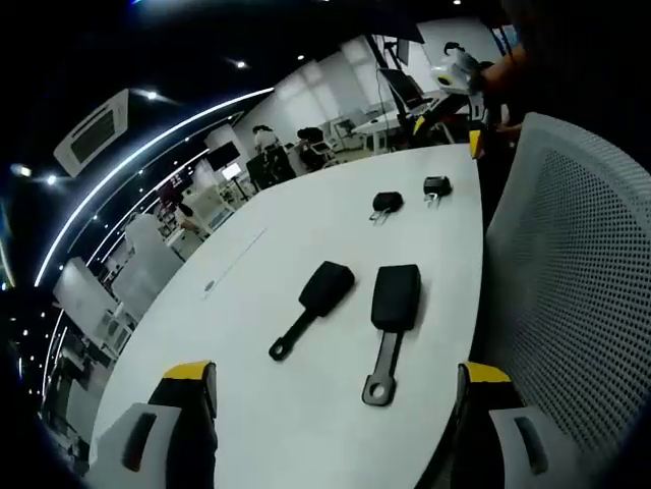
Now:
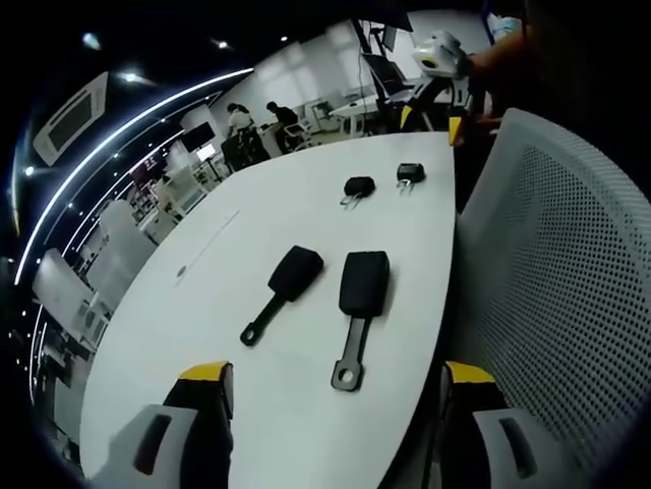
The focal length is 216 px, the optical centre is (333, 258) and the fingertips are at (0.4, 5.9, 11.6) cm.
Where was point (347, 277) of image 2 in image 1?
[379, 291]
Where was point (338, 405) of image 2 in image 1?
[368, 420]
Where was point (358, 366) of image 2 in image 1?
[390, 380]
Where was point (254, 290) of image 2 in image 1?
[283, 306]
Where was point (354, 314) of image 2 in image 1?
[386, 328]
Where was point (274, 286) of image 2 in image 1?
[304, 302]
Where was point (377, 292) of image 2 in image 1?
[409, 305]
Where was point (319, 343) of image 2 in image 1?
[350, 359]
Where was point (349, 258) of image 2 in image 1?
[380, 272]
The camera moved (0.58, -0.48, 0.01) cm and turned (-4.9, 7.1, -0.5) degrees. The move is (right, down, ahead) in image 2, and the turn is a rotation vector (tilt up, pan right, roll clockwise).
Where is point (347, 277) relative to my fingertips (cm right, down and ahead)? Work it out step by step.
In image 1: (379, 291)
Lens distortion: small
Without the rotation = (379, 291) rotated by (4.9, -7.1, 0.5) degrees = (351, 272)
Shift in y = 272 - 277 = -5 px, too small to triangulate
Estimated depth ≈ 24.7 cm
Right of the camera = (x - centre x) * depth / focal length = (347 - 333) * 24.7 / 216 = 1.6 cm
Down from the camera = (y - centre y) * depth / focal length = (277 - 258) * 24.7 / 216 = 2.2 cm
Offset = (right, down, depth) - fingertips = (1.6, 2.2, 24.7) - (0.4, 5.9, 11.6) = (1.2, -3.7, 13.1) cm
Is that point where the fingertips would close? no
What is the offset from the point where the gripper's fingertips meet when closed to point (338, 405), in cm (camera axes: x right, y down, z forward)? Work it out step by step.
In image 1: (368, 420)
Lens distortion: too large to triangulate
Estimated depth ≈ 17.6 cm
Right of the camera ≈ 0.5 cm
Down from the camera ≈ 14.5 cm
Offset = (right, down, depth) - fingertips = (0.5, 14.5, 17.6) - (0.4, 5.9, 11.6) = (0.1, 8.6, 6.0) cm
Is that point where the fingertips would close? no
